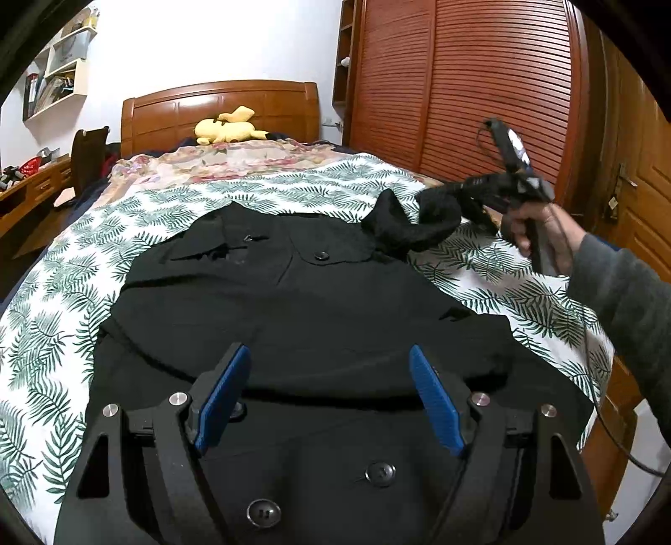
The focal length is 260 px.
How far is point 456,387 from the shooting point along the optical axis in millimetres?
82

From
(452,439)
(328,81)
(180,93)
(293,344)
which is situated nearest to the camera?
(452,439)

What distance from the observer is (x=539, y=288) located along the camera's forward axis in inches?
15.12

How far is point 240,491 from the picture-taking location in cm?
13.2

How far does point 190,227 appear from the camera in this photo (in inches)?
17.76

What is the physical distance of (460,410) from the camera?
7.0 centimetres

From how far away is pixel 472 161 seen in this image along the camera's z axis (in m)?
0.797

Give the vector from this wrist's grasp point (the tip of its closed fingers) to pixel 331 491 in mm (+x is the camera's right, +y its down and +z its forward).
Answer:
(1, 112, 9)

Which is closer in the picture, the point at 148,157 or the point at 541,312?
the point at 541,312

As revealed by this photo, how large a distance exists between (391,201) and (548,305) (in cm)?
37.6

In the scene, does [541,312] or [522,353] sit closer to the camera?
[522,353]

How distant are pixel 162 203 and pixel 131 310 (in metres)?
0.523

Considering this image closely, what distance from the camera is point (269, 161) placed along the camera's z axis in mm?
1169

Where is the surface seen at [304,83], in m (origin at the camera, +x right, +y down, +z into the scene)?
(-0.186, -1.475, 1.492)

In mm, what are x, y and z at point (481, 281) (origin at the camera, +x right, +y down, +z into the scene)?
(272, -4, 409)

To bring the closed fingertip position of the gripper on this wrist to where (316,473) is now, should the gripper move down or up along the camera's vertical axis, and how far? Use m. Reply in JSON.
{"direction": "down", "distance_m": 0.103}

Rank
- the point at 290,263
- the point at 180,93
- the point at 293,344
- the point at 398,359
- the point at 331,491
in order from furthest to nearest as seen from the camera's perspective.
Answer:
the point at 180,93, the point at 290,263, the point at 293,344, the point at 398,359, the point at 331,491

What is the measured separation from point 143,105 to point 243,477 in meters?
1.990

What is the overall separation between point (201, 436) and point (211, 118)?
6.052ft

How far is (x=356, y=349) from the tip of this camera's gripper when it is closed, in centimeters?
13.9

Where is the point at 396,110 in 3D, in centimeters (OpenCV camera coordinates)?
(33.8, -88.2, 108.6)

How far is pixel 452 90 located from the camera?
0.749m

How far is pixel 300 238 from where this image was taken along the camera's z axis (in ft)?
1.508

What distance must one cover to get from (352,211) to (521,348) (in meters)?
0.483

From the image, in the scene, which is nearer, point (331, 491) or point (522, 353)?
point (331, 491)

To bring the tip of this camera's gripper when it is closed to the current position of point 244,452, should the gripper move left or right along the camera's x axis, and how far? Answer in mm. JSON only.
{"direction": "left", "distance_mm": 65}

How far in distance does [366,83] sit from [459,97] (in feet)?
2.422
